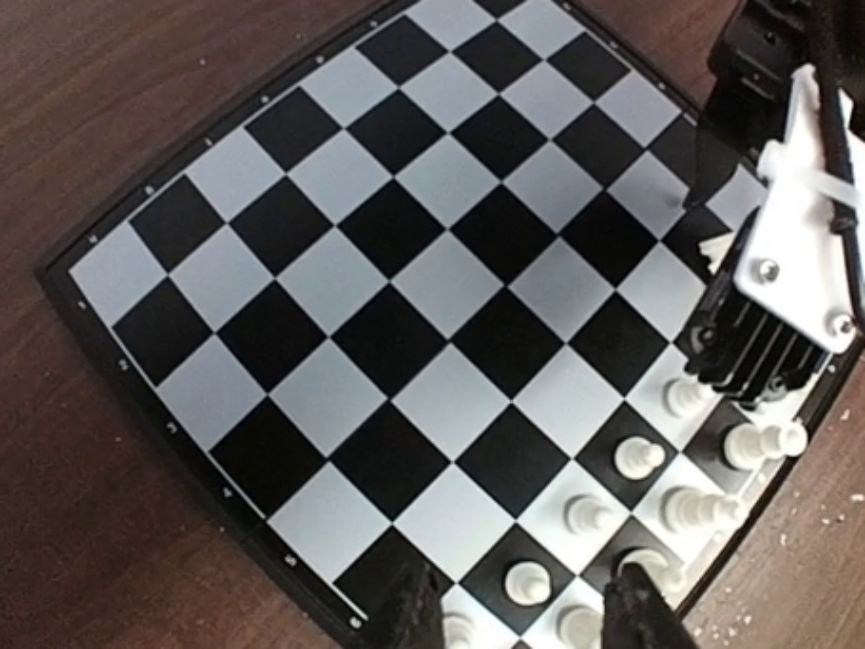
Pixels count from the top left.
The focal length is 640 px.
To line the gripper up with the white pawn seen at (751,446), it needs to move 9.0 cm right.
Along where the gripper points, the separation between its tips and the black-and-grey chequered board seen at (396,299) is 14.9 cm.
To line the gripper up with the black-and-grey chequered board, it needs to move 4.9 cm left.
Judging by eye, the white pawn seen at (751,446) is 23.5 cm from the camera.
